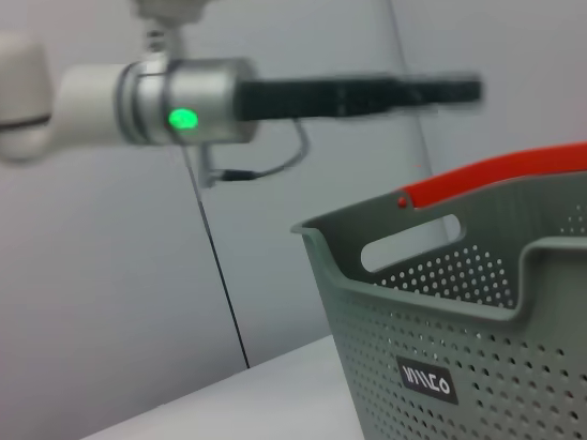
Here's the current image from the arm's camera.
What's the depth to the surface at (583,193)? 21.9 in
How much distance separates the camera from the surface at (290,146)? 35.0 in
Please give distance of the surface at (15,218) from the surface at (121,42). 10.1 in
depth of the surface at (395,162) 36.5 in
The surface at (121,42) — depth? 32.5 in
